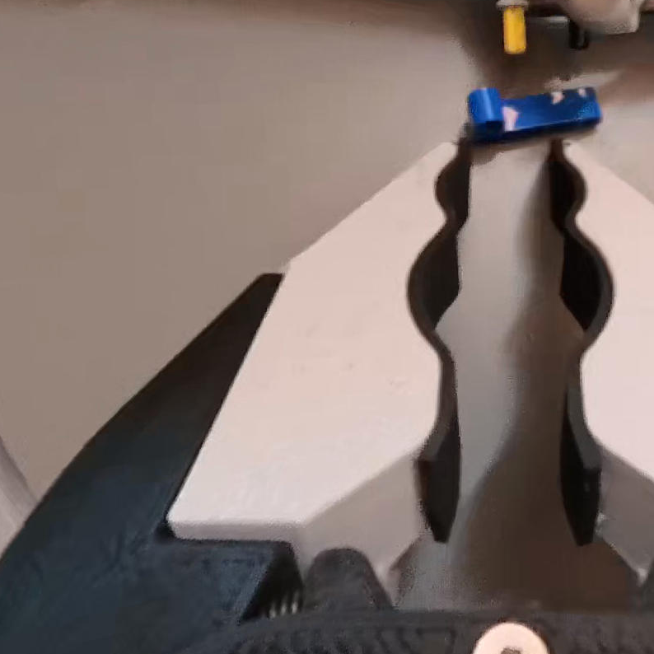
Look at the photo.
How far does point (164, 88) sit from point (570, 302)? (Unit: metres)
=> Straight line: 0.109 m.
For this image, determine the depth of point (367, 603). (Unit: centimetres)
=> Estimated at 6.3 cm.
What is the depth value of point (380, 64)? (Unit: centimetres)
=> About 15.4 cm from the camera.
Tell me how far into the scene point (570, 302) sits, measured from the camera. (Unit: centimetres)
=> Point (570, 302) sits about 10.7 cm away.
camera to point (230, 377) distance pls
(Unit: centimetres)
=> It's 8.6 cm away.
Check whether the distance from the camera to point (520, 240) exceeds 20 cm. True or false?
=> False.
